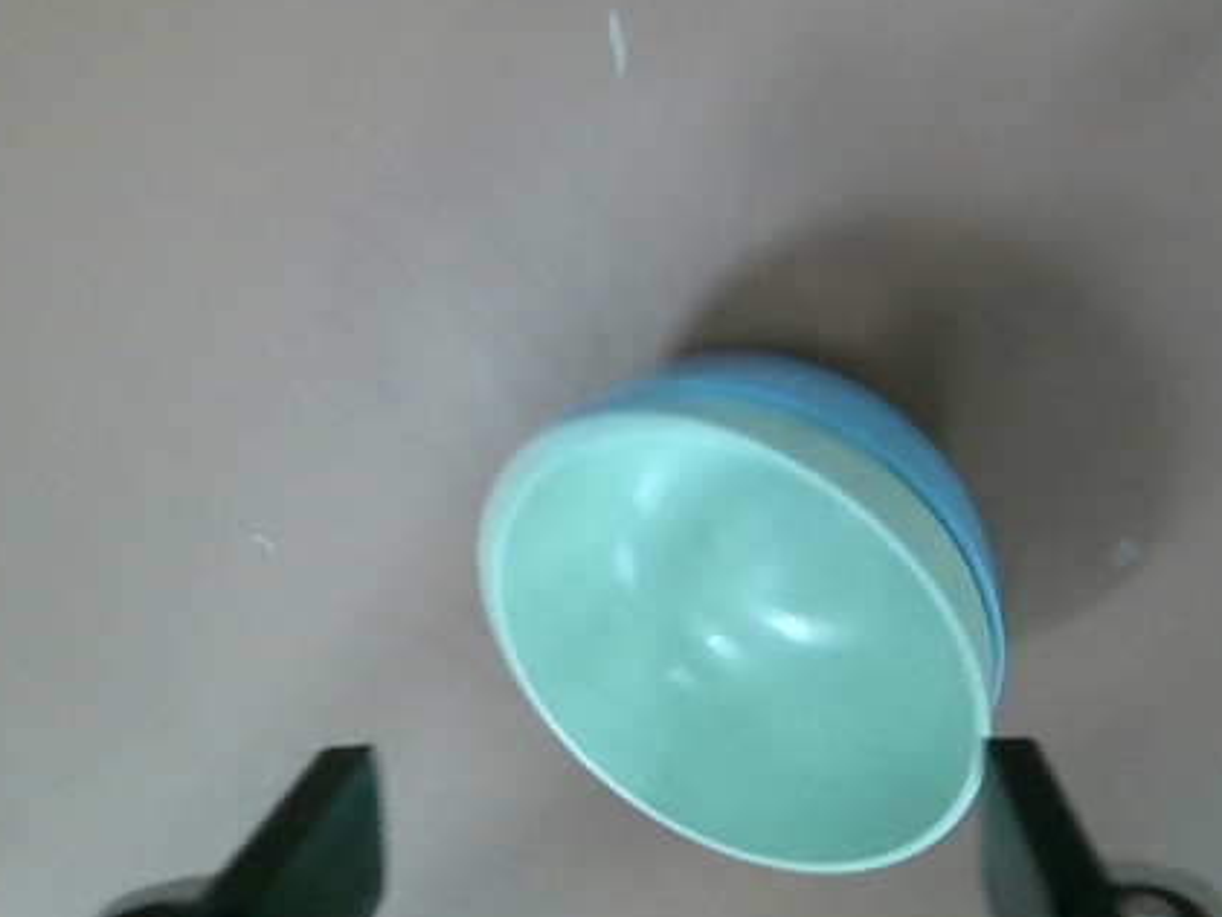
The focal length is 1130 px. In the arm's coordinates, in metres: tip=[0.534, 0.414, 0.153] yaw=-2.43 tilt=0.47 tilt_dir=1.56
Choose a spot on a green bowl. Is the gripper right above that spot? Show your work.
Green bowl: at (732, 610)
Spot straight below the gripper: (843, 439)
Gap right in the picture ≈ -0.034 m
Gap up in the picture ≈ -0.070 m
Picture right, in the arm's axes = (cos(yaw), sin(yaw)) = (cos(-2.43), sin(-2.43)) = (-0.757, -0.653)
Picture up, in the arm's axes = (-sin(yaw), cos(yaw)) = (0.653, -0.757)
Move = gap right * picture right + gap up * picture up = -0.034 * (-0.757, -0.653) + (-0.070) * (0.653, -0.757) = (-0.020, 0.075) m
Target = tip + move = (0.534, 0.414) + (-0.020, 0.075) = (0.514, 0.489) m
Length of the move = sqrt((-0.020)^2 + 0.075^2) = 0.078 m
Lined up (within 0.02 m)? 0.078 >= 0.02, so no
